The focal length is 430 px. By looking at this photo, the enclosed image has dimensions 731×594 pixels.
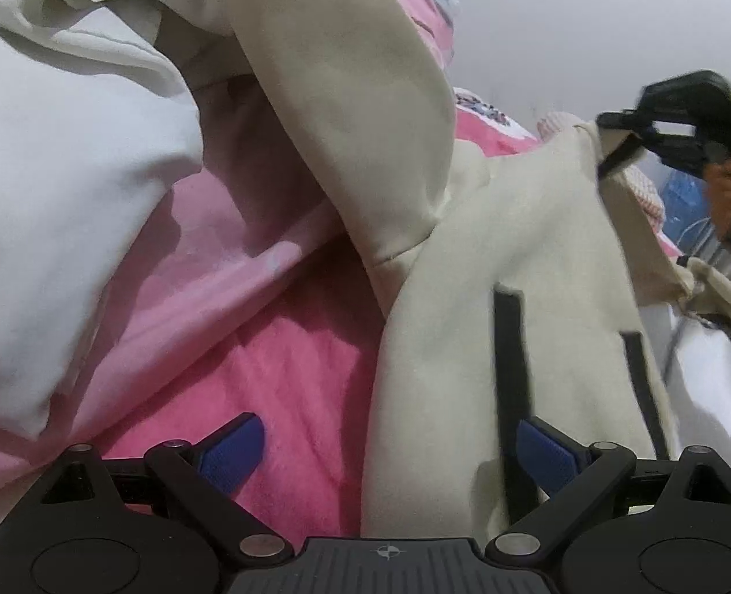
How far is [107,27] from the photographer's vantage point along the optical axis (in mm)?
100

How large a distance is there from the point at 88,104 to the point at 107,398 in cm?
8.6

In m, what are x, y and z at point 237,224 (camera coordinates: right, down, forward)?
(-0.050, -0.029, 0.164)

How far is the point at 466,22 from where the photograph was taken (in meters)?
1.242

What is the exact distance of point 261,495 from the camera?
12.5 cm

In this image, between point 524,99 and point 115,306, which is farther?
point 524,99

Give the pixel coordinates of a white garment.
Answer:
(13, 182)

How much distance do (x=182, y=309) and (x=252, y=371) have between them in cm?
3.6

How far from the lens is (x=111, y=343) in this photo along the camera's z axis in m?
0.118

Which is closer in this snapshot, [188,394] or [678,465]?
[678,465]

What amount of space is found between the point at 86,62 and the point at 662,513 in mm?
181

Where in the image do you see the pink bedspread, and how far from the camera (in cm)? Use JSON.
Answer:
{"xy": [285, 400], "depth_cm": 15.4}

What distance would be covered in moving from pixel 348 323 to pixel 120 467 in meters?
0.124

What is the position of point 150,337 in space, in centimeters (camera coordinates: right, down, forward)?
(-7.0, 1.2, 12.8)

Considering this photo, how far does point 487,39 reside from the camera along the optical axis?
1265mm

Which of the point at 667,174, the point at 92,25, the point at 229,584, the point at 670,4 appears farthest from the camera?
the point at 667,174

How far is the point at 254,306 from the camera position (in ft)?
0.558

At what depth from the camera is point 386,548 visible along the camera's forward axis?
62 mm

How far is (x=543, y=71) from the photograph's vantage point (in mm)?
1301
